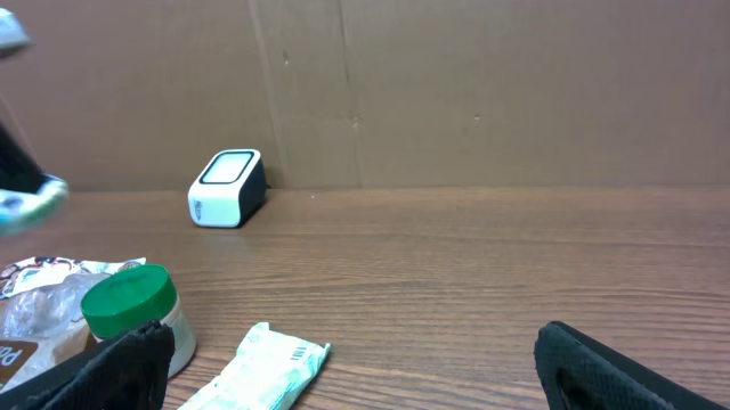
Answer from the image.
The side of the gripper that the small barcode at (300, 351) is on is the left.
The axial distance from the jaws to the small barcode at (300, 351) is 15.5 centimetres.
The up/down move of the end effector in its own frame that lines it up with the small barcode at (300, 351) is 16.8 centimetres down.
